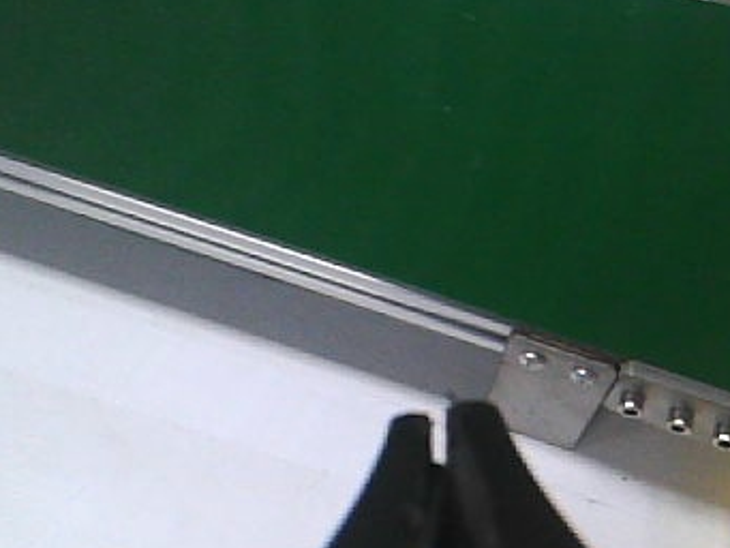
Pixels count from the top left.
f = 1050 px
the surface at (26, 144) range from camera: 331 mm
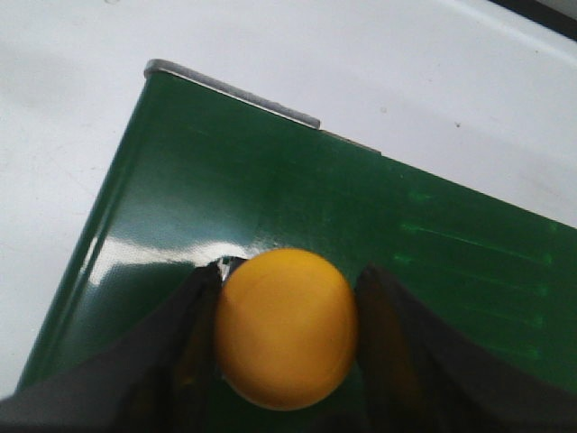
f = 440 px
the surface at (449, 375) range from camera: 72 mm
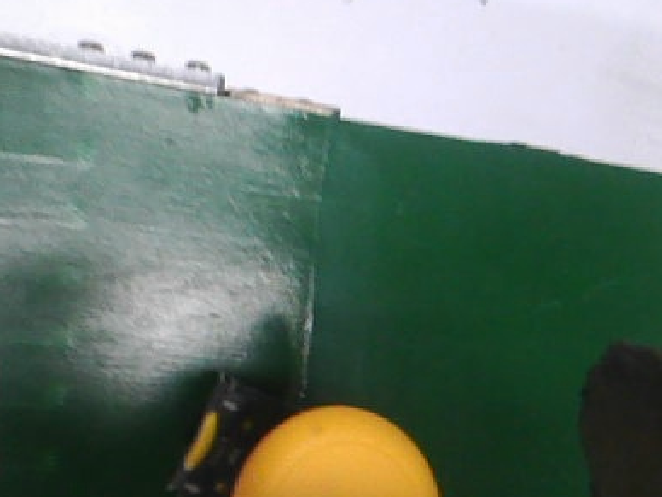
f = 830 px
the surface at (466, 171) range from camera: 238 mm
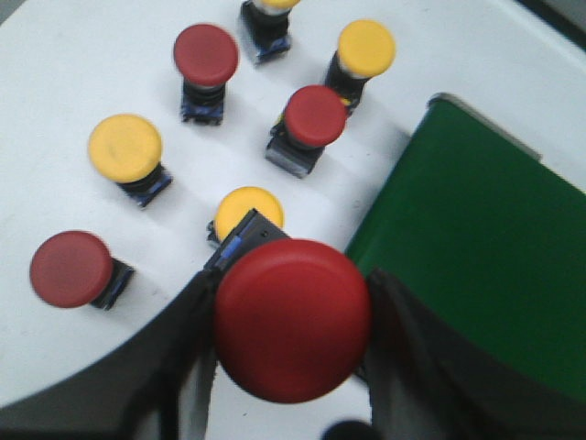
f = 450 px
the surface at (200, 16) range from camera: 352 mm
